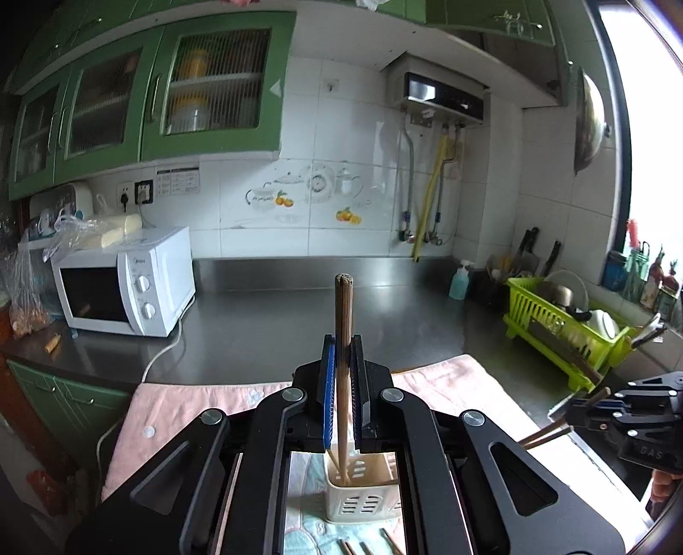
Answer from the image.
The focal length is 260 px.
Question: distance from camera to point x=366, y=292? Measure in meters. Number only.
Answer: 1.008

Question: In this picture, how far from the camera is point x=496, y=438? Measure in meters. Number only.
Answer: 0.055

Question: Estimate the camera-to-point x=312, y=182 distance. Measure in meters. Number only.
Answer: 0.891

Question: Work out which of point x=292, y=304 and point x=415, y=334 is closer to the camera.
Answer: point x=415, y=334

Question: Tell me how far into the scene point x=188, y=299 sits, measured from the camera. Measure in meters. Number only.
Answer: 0.760

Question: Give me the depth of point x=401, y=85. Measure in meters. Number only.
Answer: 0.692

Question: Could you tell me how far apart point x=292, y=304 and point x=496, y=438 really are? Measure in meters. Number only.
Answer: 0.840

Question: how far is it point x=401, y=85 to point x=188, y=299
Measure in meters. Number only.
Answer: 1.000

